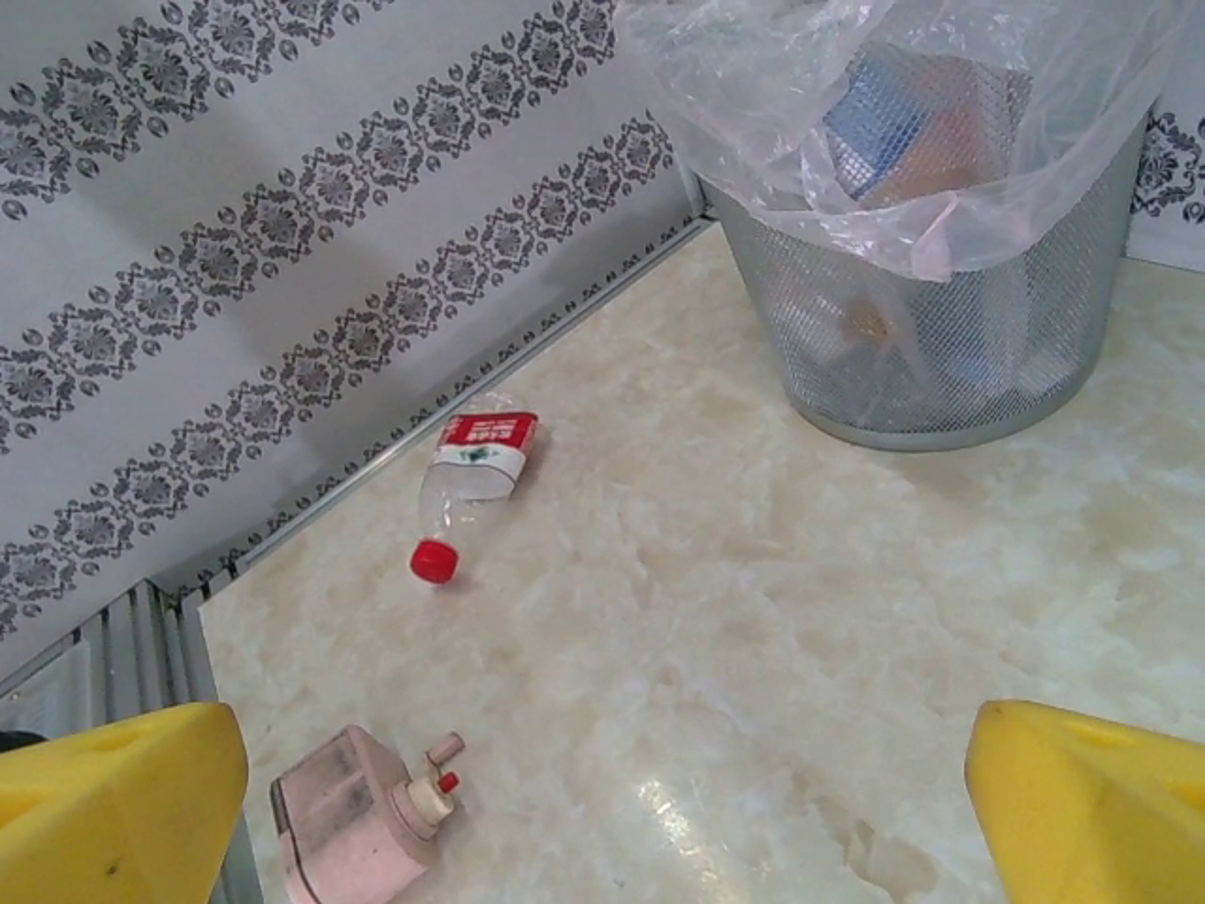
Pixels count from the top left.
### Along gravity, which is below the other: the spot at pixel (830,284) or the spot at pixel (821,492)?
The spot at pixel (821,492)

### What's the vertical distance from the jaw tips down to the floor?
Roughly 29.3 centimetres

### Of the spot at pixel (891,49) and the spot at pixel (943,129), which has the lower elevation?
The spot at pixel (943,129)

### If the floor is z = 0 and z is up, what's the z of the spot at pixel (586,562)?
Roughly 0.0 centimetres

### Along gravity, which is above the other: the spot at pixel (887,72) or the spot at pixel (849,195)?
The spot at pixel (887,72)

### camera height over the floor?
Roughly 37.8 centimetres

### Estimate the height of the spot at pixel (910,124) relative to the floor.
Roughly 22.9 centimetres

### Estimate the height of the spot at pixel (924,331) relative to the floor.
Roughly 10.3 centimetres

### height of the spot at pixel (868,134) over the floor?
Roughly 23.0 centimetres

